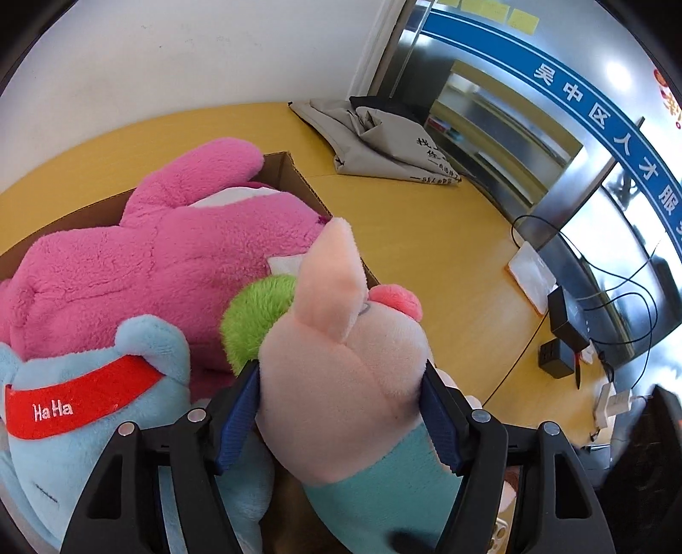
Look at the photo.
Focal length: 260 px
From the camera's viewpoint, the farther of the pink plush at pixel x=149, y=264 and the pig plush toy at pixel x=341, y=383 is the pink plush.
A string stretched from the pink plush at pixel x=149, y=264 to the pig plush toy at pixel x=341, y=383 would measure 12.0 cm.
The z-distance from the camera to the cardboard box at pixel x=294, y=170 is 23.7 cm.
